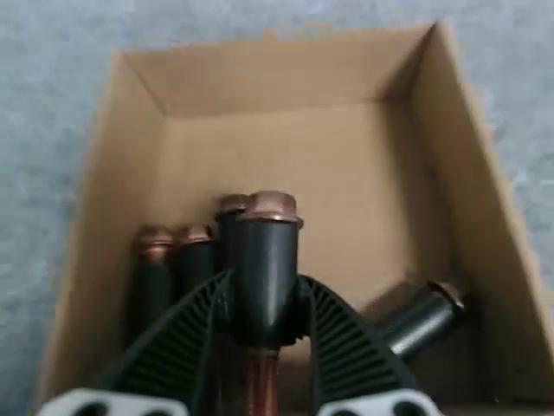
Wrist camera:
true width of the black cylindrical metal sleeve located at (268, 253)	0.018 m
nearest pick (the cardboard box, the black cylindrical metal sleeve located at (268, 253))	The black cylindrical metal sleeve
